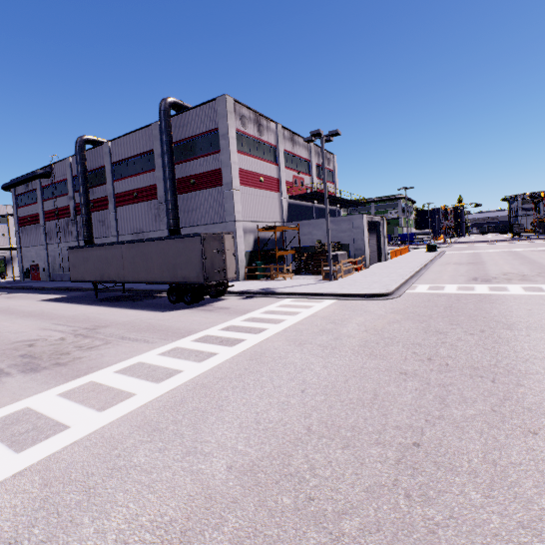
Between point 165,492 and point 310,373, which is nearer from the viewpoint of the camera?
point 165,492

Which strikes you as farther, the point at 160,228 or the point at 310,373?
the point at 160,228

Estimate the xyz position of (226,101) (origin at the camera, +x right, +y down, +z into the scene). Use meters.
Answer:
(-3.69, -13.64, 24.58)

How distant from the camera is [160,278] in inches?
762

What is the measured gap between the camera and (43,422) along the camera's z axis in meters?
6.32

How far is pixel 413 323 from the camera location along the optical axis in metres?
11.3

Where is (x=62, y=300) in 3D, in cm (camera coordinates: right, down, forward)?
(-1569, 205, 2383)

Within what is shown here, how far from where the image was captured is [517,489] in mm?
3998

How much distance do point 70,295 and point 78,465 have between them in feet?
84.3

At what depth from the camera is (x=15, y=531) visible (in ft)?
12.8

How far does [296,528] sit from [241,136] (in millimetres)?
27435

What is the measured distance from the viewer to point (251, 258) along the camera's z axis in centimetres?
2784

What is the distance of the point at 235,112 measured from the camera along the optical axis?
1018 inches

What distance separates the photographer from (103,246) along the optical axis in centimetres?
2247

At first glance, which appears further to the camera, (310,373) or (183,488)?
(310,373)

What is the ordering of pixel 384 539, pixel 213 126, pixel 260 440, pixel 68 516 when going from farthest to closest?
1. pixel 213 126
2. pixel 260 440
3. pixel 68 516
4. pixel 384 539

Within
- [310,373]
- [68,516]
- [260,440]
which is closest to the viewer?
[68,516]

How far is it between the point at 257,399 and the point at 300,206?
31288mm

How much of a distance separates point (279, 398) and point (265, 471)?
206cm

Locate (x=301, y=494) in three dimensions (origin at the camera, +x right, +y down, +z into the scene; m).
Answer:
(0.36, 2.75, 4.14)

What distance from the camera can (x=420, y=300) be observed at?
1491cm

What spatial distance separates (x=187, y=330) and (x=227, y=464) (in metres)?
8.19

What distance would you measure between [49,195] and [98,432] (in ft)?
150
